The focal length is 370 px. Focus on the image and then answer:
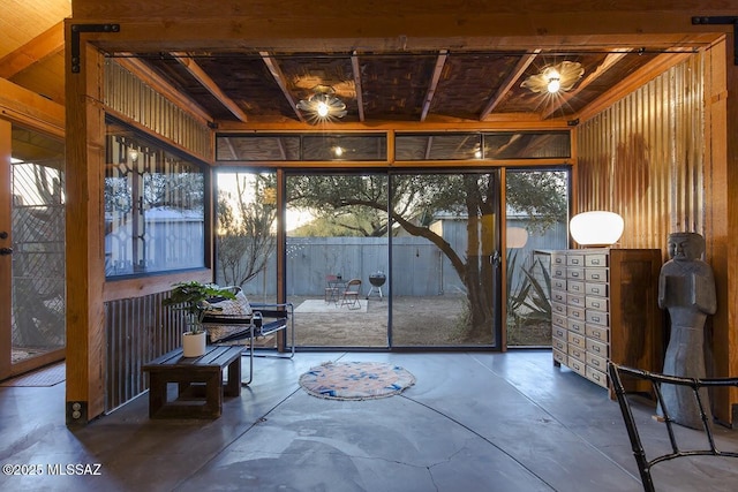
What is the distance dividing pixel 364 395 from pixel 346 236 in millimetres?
5008

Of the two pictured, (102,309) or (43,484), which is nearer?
(43,484)

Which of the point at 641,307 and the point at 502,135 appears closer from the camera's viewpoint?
the point at 641,307

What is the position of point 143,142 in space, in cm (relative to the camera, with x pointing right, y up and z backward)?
(-193, 89, -314)

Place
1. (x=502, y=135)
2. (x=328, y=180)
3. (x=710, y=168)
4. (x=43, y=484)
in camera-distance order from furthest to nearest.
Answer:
(x=328, y=180) > (x=502, y=135) > (x=710, y=168) > (x=43, y=484)

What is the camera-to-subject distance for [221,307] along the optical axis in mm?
3520

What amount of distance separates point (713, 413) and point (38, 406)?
4.79m

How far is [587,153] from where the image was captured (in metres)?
3.96

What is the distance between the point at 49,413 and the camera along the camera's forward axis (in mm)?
2604

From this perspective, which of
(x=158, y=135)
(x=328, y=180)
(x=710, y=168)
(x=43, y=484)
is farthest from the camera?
(x=328, y=180)

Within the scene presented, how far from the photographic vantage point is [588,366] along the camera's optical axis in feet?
10.2

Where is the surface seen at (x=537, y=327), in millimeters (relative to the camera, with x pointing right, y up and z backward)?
(2031, -985, -4426)

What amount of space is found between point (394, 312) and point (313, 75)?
8.86 feet

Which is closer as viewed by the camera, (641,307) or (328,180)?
(641,307)

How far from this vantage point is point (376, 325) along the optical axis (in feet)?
19.8

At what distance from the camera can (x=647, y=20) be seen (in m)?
2.43

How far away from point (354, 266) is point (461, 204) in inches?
148

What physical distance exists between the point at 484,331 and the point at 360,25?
11.1 feet

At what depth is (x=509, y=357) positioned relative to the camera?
4000 mm

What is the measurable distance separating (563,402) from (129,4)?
13.9ft

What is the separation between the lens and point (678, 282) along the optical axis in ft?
8.15

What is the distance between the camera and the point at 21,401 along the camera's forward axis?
2.79m

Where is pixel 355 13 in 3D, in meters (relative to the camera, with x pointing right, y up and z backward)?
(-0.09, 1.58, -2.49)
